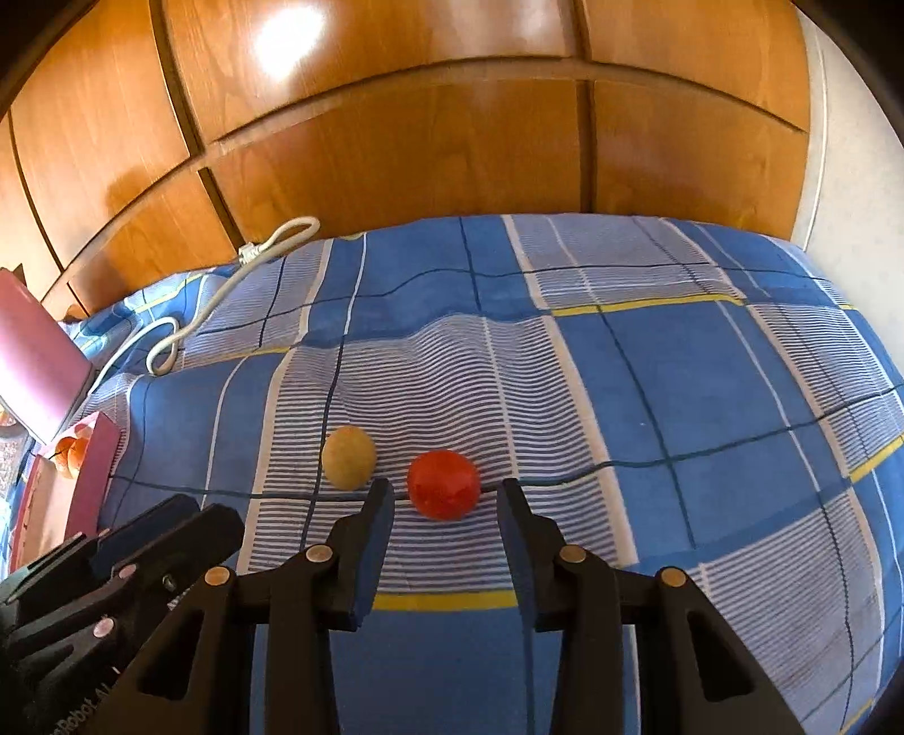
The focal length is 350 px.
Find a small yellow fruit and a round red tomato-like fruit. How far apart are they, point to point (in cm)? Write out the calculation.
Small yellow fruit: at (350, 453), depth ≈ 14.7 cm
Round red tomato-like fruit: at (444, 483), depth ≈ 12.8 cm
Difference in the image plane ≈ 4.2 cm
Depth difference = 14.7 - 12.8 = 1.9 cm
Distance = sqrt(difference in the image plane^2 + depth difference^2) = sqrt(4.2^2 + 1.9^2) = 4.6 cm
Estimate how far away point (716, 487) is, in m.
0.118
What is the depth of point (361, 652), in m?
0.103
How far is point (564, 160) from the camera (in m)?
0.270
